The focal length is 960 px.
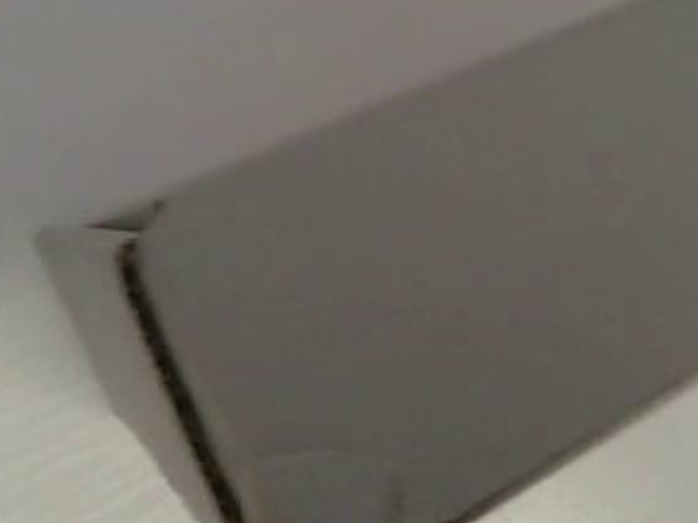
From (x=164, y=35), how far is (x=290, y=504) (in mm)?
136

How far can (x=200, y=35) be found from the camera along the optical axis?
0.195 m

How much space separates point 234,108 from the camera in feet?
0.645

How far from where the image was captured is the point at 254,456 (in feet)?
0.254

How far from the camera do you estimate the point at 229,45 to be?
0.647 feet

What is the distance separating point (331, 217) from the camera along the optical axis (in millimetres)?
86

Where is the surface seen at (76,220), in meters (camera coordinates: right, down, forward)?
(-0.052, -0.008, 0.186)

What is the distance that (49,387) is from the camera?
183 mm

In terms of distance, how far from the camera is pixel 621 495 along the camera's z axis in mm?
220

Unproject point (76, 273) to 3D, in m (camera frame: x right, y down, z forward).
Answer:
(-0.048, 0.002, 0.175)

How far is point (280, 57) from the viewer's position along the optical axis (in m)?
0.201

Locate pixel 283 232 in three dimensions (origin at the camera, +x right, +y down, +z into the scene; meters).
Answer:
(-0.006, -0.003, 0.085)

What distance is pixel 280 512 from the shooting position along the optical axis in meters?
0.078
